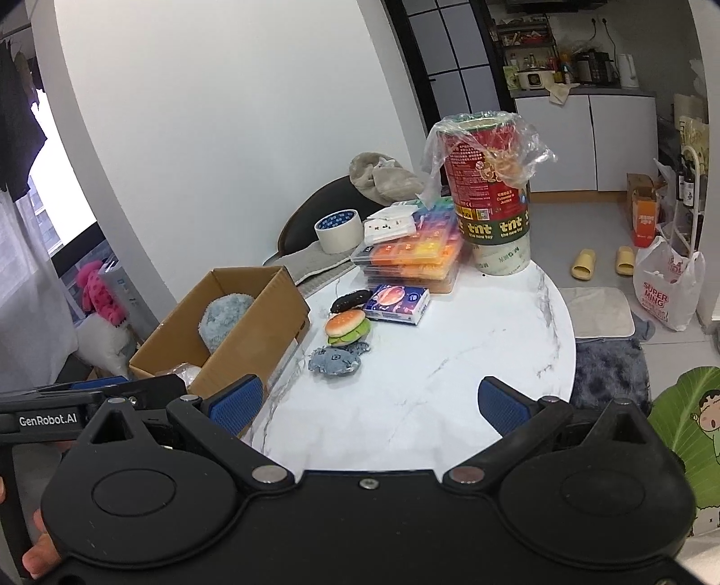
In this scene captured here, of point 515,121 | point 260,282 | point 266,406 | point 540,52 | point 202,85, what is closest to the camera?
point 515,121

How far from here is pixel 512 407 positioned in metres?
0.10

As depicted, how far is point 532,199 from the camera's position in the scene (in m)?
2.02

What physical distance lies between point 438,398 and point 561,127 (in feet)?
6.72

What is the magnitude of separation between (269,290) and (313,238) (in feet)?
2.34

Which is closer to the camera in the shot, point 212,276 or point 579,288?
point 212,276

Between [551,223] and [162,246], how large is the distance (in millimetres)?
1948

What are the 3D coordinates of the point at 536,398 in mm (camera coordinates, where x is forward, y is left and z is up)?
(269, -152, -92)

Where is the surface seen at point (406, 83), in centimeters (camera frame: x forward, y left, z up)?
(96.7, -12.4, 72.8)

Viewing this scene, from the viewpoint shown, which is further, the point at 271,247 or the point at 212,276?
the point at 271,247

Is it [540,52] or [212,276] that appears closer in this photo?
[212,276]

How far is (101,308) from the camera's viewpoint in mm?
1345

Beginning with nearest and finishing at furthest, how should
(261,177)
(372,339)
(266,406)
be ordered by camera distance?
(266,406) < (372,339) < (261,177)

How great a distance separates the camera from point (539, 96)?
1548mm

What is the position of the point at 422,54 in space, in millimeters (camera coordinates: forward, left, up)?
(2065, -410, 1869)

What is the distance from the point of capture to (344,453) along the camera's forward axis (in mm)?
290

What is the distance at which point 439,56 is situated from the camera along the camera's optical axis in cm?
202.8

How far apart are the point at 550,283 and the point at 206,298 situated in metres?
0.48

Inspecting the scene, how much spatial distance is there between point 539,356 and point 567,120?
1.97 m

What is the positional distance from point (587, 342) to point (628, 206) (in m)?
1.06

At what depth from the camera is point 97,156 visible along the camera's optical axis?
21.23 inches

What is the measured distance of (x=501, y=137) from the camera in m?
0.31

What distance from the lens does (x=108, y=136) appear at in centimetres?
55.1
